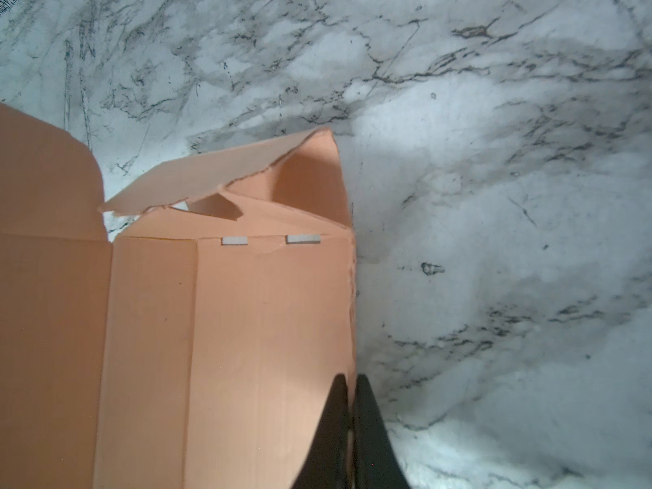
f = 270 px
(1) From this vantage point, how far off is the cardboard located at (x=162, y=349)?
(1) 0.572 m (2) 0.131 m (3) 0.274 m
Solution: 2
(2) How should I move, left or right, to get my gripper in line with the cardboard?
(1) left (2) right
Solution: 1
